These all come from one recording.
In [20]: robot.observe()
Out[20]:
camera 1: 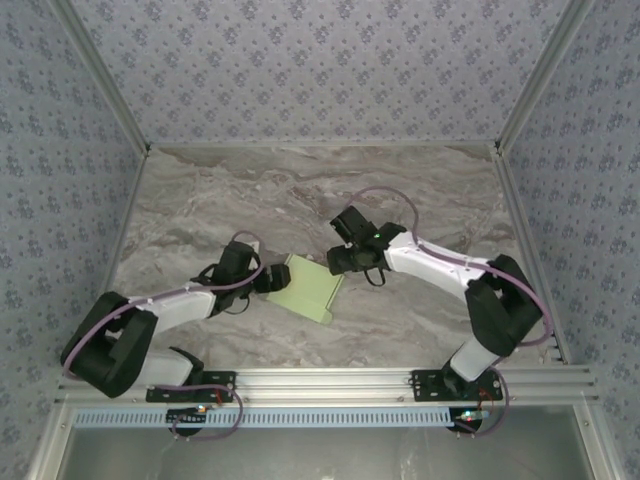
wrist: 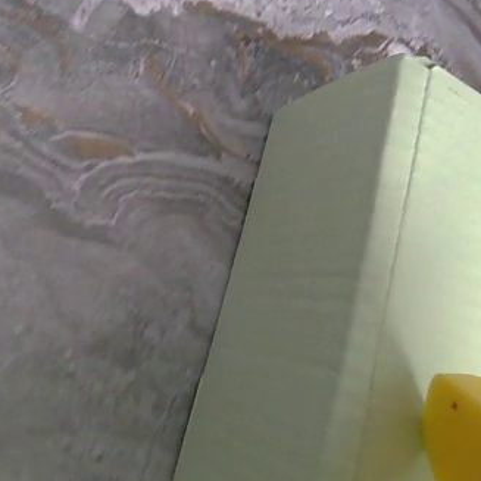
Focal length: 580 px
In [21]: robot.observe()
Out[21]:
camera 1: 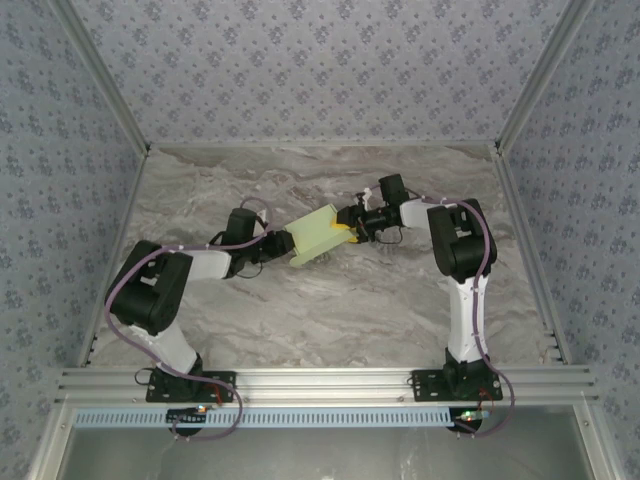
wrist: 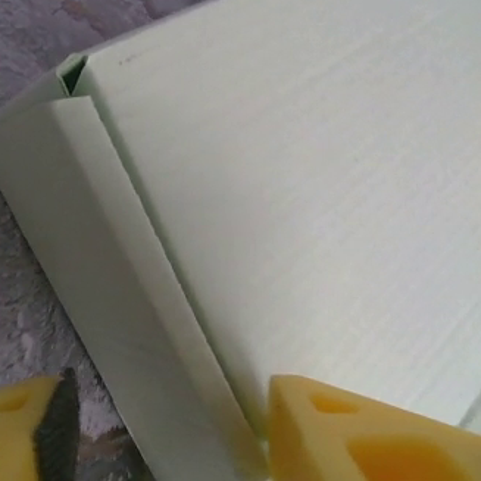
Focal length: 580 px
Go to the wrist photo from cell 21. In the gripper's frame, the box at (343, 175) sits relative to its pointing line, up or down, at 0.026 meters up.
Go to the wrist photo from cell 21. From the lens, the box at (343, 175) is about 0.112 meters away.
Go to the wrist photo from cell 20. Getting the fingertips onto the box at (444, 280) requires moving 0.047 meters to the right, 0.016 meters up and 0.013 meters forward.
